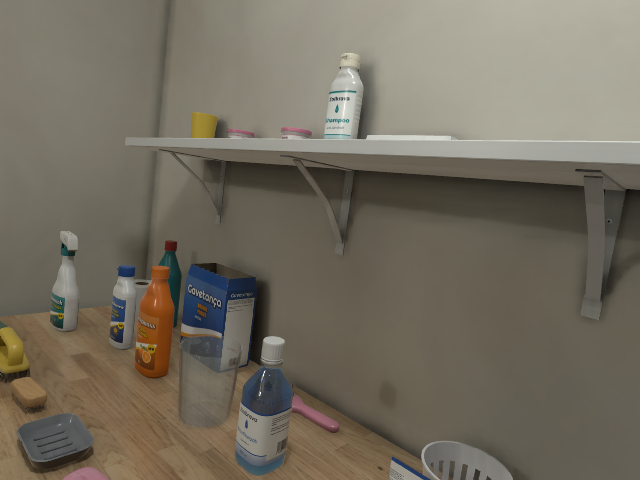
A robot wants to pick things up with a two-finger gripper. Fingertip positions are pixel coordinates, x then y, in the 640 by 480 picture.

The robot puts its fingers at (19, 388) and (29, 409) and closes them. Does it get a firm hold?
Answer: No

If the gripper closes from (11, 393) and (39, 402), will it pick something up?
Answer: No

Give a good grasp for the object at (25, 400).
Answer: [[5, 406], [48, 394]]

